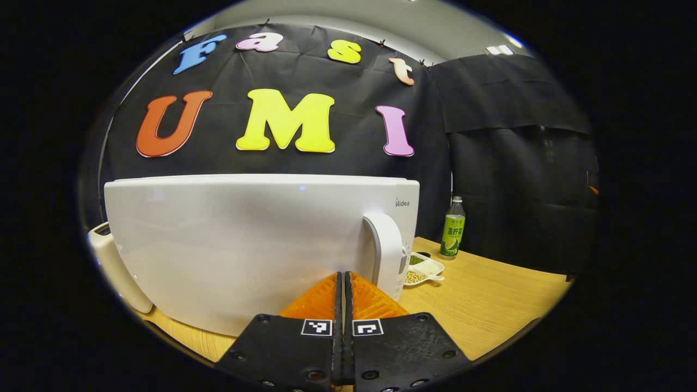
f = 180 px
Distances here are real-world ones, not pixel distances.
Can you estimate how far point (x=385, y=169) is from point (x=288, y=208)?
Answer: 59.1 cm.
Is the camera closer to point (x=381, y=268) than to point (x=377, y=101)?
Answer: Yes.
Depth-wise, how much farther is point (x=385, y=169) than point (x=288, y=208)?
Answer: 54.0 cm.
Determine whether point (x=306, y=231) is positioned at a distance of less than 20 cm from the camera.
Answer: Yes.
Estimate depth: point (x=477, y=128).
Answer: 65.9 cm.
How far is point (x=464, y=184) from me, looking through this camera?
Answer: 77.8 cm.
